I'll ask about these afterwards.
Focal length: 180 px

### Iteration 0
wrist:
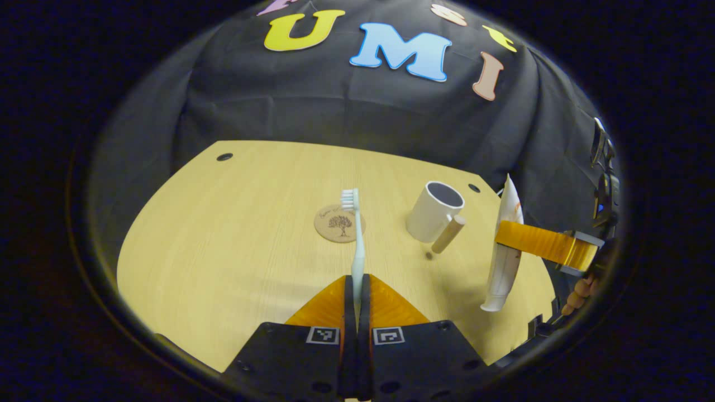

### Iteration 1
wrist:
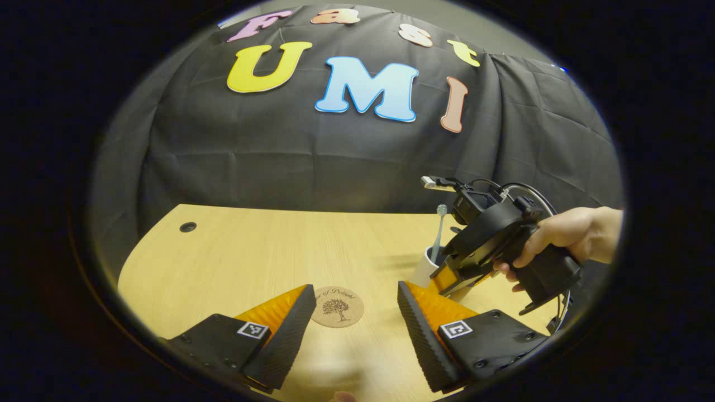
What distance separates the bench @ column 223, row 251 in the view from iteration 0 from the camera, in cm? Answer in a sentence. The distance between the lens and the bench @ column 223, row 251 in the view from iteration 0 is 23.0 centimetres.
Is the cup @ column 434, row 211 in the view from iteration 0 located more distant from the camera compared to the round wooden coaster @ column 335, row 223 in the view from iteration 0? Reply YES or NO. NO
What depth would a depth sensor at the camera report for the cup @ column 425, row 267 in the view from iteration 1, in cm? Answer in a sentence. The cup @ column 425, row 267 in the view from iteration 1 is at a depth of 28.5 centimetres.
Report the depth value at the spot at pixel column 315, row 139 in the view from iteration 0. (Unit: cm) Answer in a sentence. The range from the camera to the spot at pixel column 315, row 139 in the view from iteration 0 is 75.2 centimetres.
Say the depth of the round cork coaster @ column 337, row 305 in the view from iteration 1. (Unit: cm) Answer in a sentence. In camera coordinates, the round cork coaster @ column 337, row 305 in the view from iteration 1 has a depth of 27.8 centimetres.
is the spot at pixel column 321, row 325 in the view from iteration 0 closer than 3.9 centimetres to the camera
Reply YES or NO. NO
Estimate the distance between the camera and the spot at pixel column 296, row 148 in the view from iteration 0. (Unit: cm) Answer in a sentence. The spot at pixel column 296, row 148 in the view from iteration 0 is at a depth of 62.8 centimetres.
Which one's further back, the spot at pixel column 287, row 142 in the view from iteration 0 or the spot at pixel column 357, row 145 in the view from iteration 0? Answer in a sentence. Of the pair the spot at pixel column 287, row 142 in the view from iteration 0 and the spot at pixel column 357, row 145 in the view from iteration 0, the one farther out is the spot at pixel column 357, row 145 in the view from iteration 0.
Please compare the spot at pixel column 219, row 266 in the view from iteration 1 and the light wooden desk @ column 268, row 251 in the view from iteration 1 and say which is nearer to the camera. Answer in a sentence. In the comparison between the spot at pixel column 219, row 266 in the view from iteration 1 and the light wooden desk @ column 268, row 251 in the view from iteration 1, the closer to the camera is the spot at pixel column 219, row 266 in the view from iteration 1.
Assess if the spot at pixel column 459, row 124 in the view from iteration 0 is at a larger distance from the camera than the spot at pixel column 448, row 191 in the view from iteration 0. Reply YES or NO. YES
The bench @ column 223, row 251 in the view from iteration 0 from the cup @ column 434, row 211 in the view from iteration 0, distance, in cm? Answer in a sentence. The bench @ column 223, row 251 in the view from iteration 0 and the cup @ column 434, row 211 in the view from iteration 0 are 37.2 centimetres apart.
